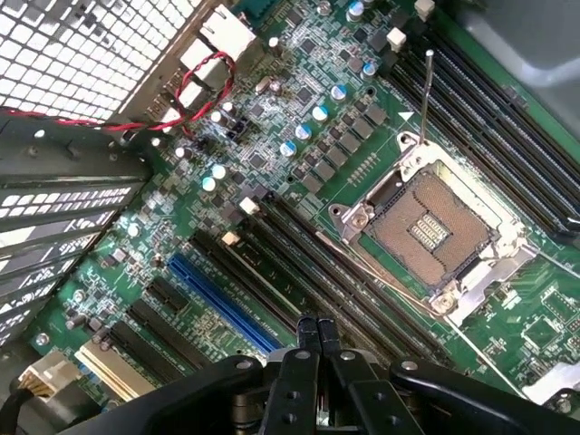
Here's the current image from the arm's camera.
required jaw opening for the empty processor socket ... 57 millimeters
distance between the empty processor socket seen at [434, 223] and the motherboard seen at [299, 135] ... 92 millimeters
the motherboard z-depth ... 197 millimeters
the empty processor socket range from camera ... 205 millimeters
